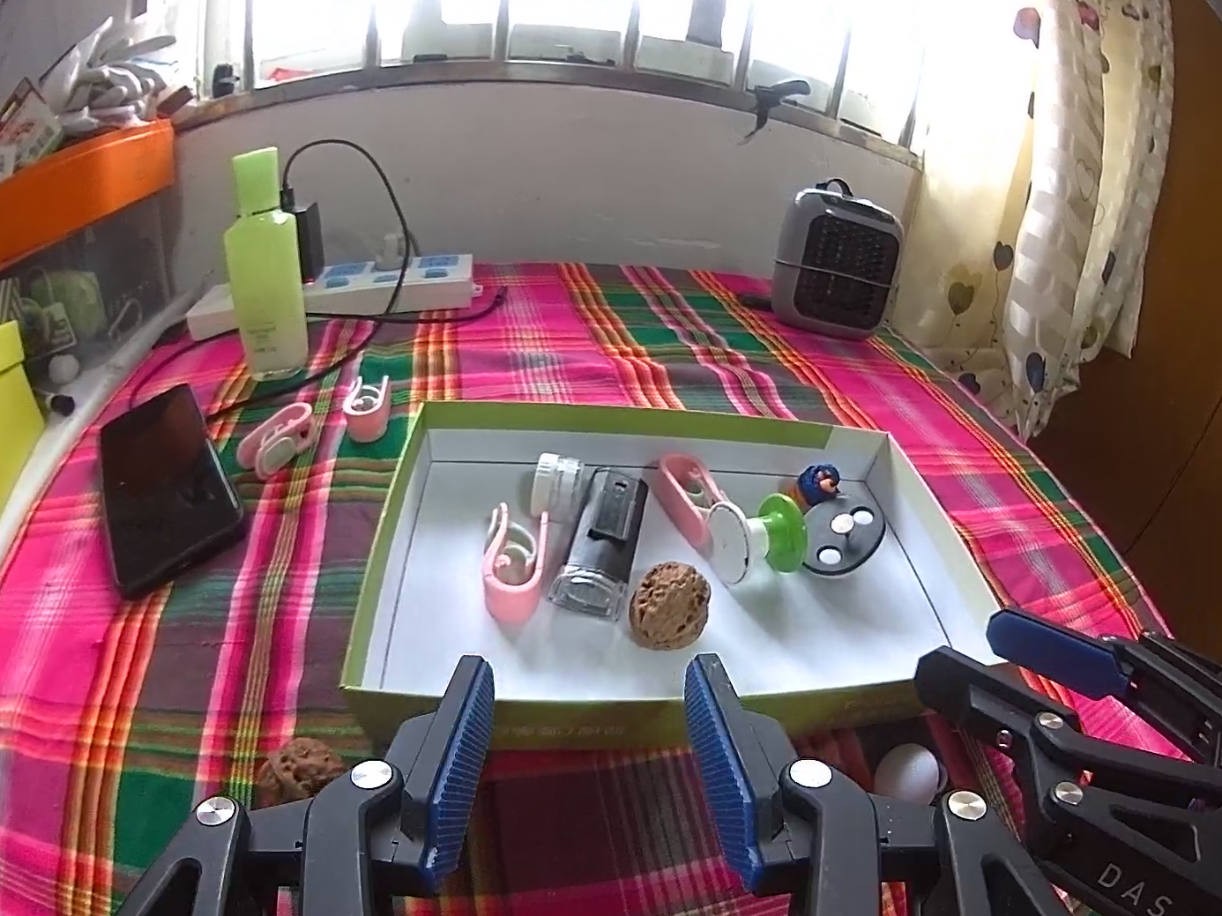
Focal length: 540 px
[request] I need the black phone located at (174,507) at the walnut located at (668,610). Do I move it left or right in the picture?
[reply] right
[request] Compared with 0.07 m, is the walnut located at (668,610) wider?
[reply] nope
